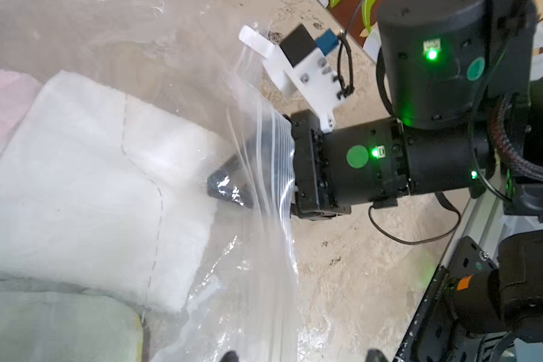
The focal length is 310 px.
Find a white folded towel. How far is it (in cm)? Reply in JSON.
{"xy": [72, 192], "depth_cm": 23.6}
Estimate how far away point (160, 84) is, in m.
0.340
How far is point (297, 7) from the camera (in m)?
0.513
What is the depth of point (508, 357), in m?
0.390
